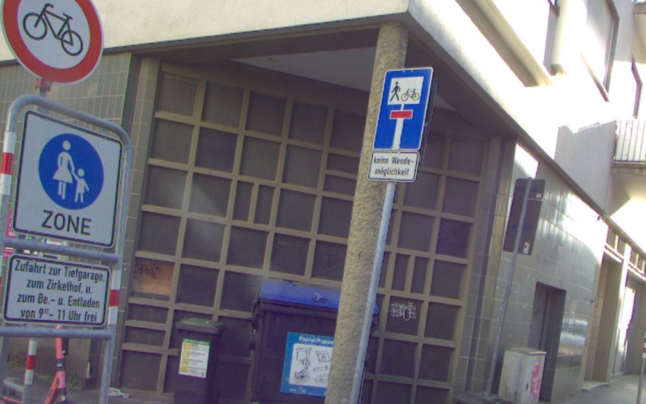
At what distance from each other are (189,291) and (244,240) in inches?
33.0

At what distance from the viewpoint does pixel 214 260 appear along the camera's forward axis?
7.26m

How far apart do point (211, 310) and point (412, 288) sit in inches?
95.5

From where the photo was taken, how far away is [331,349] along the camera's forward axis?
624 centimetres

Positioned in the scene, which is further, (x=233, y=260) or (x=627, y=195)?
(x=627, y=195)

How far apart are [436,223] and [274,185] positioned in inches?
80.3

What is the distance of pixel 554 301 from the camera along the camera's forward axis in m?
10.9

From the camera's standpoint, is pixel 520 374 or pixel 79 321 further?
pixel 520 374

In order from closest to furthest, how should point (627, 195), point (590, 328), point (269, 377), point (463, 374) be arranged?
point (269, 377), point (463, 374), point (590, 328), point (627, 195)

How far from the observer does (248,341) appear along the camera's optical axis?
23.8ft

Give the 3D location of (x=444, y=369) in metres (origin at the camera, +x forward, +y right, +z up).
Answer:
(7.67, 1.51, -2.00)

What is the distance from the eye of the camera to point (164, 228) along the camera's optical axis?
23.8 ft

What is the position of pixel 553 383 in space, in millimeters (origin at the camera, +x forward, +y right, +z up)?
(10656, 4026, -3044)

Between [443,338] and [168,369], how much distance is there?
3330 mm

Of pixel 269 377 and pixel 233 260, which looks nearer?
pixel 269 377

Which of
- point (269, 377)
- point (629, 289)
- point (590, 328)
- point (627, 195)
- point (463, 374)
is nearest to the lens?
point (269, 377)

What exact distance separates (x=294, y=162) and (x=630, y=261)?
12.2 metres

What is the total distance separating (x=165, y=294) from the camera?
23.7 feet

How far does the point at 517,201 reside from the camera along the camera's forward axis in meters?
7.60

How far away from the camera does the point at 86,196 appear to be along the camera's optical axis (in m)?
3.39

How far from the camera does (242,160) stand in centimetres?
741

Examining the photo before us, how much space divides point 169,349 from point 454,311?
11.4 feet

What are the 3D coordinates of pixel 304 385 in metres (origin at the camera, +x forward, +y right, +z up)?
(6.17, -0.19, -1.76)
